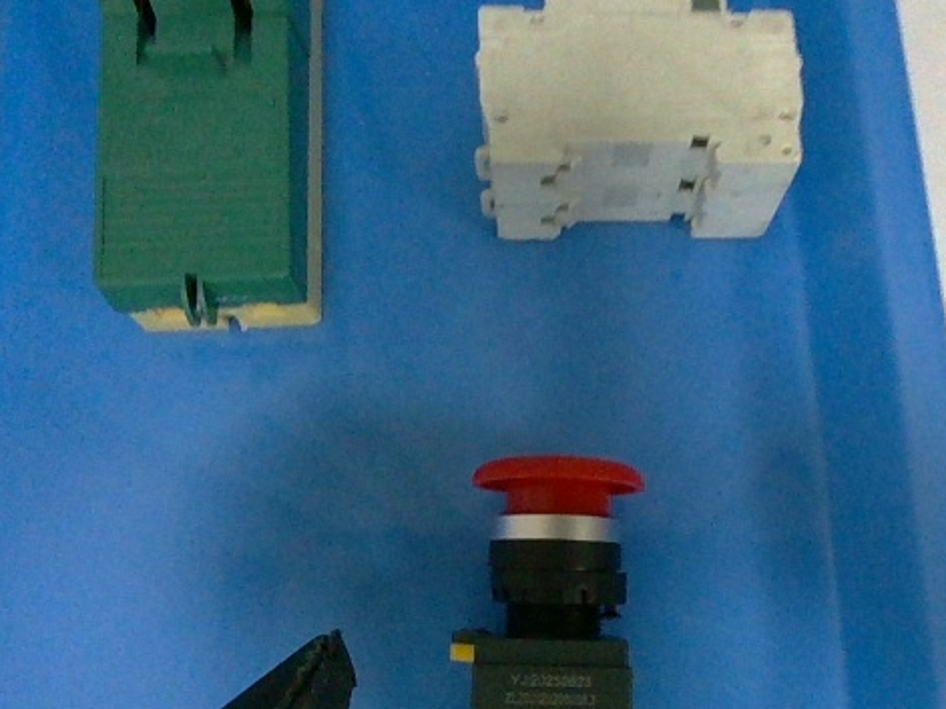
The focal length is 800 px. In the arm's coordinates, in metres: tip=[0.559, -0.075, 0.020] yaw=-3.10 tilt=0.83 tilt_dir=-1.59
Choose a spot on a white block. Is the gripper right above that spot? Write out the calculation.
White block: at (635, 109)
Where the gripper would land: (611, 671)
Gap right in the picture ≈ 0.002 m
Gap up in the picture ≈ 0.121 m
Picture right, in the arm's axes = (cos(yaw), sin(yaw)) = (cos(-3.10), sin(-3.10)) = (-0.999, -0.042)
Picture up, in the arm's axes = (-sin(yaw), cos(yaw)) = (0.042, -0.999)
Move = gap right × picture right + gap up × picture up = 0.002 × (-0.999, -0.042) + 0.121 × (0.042, -0.999) = (0.003, -0.121) m
Goal = tip + move = (0.559, -0.075) + (0.003, -0.121) = (0.562, -0.196) m
Length of the move = √(0.003² + (-0.121)²) = 0.121 m
Lined up (within 0.02 m)? 0.121 ≥ 0.02, so no
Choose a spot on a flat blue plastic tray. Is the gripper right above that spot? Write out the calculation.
Flat blue plastic tray: at (131, 545)
Where the gripper would land: (611, 671)
Gap right in the picture ≈ -0.110 m
Gap up in the picture ≈ 0.028 m
Picture right, in the arm's axes = (cos(yaw), sin(yaw)) = (cos(-3.10), sin(-3.10)) = (-0.999, -0.042)
Picture up, in the arm's axes = (-sin(yaw), cos(yaw)) = (0.042, -0.999)
Move = gap right × picture right + gap up × picture up = -0.110 × (-0.999, -0.042) + 0.028 × (0.042, -0.999) = (0.111, -0.023) m
Goal = tip + move = (0.559, -0.075) + (0.111, -0.023) = (0.670, -0.098) m
Length of the move = √(0.111² + (-0.023)²) = 0.113 m
Lined up (within 0.02 m)? 0.113 ≥ 0.02, so no
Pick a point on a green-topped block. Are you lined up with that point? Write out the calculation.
Green-topped block: at (203, 153)
Where the gripper would land: (611, 671)
Gap right in the picture ≈ -0.093 m
Gap up in the picture ≈ 0.108 m
Picture right, in the arm's axes = (cos(yaw), sin(yaw)) = (cos(-3.10), sin(-3.10)) = (-0.999, -0.042)
Picture up, in the arm's axes = (-sin(yaw), cos(yaw)) = (0.042, -0.999)
Move = gap right × picture right + gap up × picture up = -0.093 × (-0.999, -0.042) + 0.108 × (0.042, -0.999) = (0.097, -0.104) m
Goal = tip + move = (0.559, -0.075) + (0.097, -0.104) = (0.656, -0.179) m
Length of the move = √(0.097² + (-0.104)²) = 0.142 m
Lined up (within 0.02 m)? 0.142 ≥ 0.02, so no
